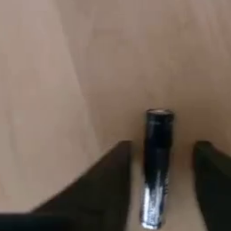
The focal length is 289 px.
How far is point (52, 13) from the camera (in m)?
0.088
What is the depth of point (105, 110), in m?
0.091
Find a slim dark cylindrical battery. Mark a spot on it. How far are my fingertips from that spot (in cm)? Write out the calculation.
Where the fingertips would meet: at (168, 152), depth ≈ 11.0 cm
Slim dark cylindrical battery: at (155, 168), depth ≈ 8.9 cm
Ahead = object depth - fingertip depth = 8.9 - 11.0 = -2.1 cm
Right of the fingertips ≈ -0.6 cm
Down from the fingertips ≈ 0.1 cm
Straight-line distance = sqrt(ahead^2 + right^2 + down^2) = sqrt((-2.1)^2 + (-0.6)^2 + 0.1^2) = 2.2 cm
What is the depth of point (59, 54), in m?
0.090
